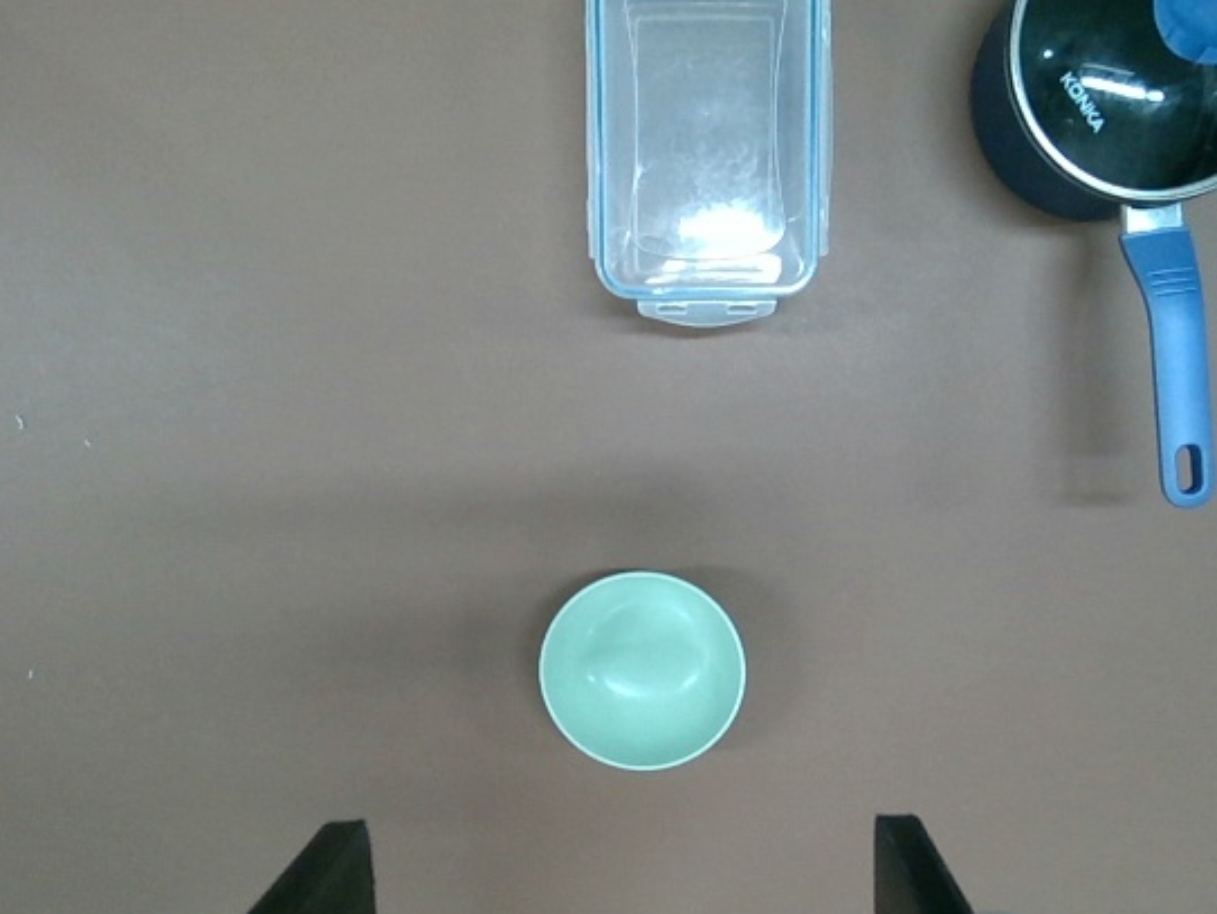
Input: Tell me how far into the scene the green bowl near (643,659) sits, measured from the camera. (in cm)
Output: It's about 61.5 centimetres away.
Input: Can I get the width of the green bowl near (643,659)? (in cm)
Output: Close to 13.8 centimetres.
